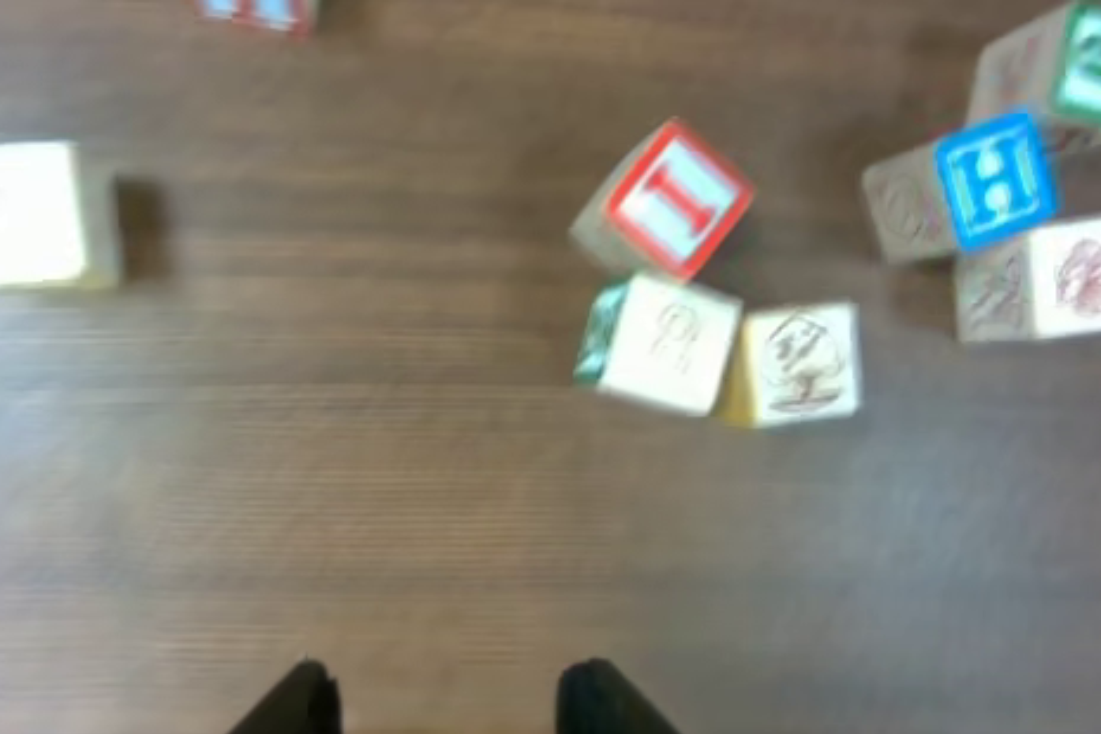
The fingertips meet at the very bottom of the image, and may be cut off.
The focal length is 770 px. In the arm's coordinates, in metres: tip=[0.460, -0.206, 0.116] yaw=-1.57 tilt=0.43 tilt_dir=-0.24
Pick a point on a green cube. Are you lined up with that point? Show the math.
Green cube: pixel (1099, 58)
Where the gripper would land: (411, 527)
Error right in the picture ≈ 0.179 m
Error up in the picture ≈ 0.129 m
Picture right, in the arm's axes = (cos(yaw), sin(yaw)) = (cos(-1.57), sin(-1.57)) = (0.001, -1.000)
Picture up, in the arm's axes = (-sin(yaw), cos(yaw)) = (1.000, 0.001)
Move = error right × picture right + error up × picture up = 0.179 × (0.001, -1.000) + 0.129 × (1.000, 0.001) = (0.129, -0.179) m
Target = tip + move = (0.460, -0.206) + (0.129, -0.179) = (0.589, -0.385) m
Length of the move = √(0.129² + (-0.179)²) = 0.221 m
Lined up (within 0.02 m)? 0.221 ≥ 0.02, so no
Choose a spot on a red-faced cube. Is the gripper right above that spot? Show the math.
Red-faced cube: pixel (671, 195)
Where the gripper would land: (411, 527)
Error right in the picture ≈ 0.062 m
Error up in the picture ≈ 0.088 m
Picture right, in the arm's axes = (cos(yaw), sin(yaw)) = (cos(-1.57), sin(-1.57)) = (0.001, -1.000)
Picture up, in the arm's axes = (-sin(yaw), cos(yaw)) = (1.000, 0.001)
Move = error right × picture right + error up × picture up = 0.062 × (0.001, -1.000) + 0.088 × (1.000, 0.001) = (0.088, -0.062) m
Target = tip + move = (0.460, -0.206) + (0.088, -0.062) = (0.548, -0.268) m
Length of the move = √(0.088² + (-0.062)²) = 0.108 m
Lined up (within 0.02 m)? 0.108 ≥ 0.02, so no
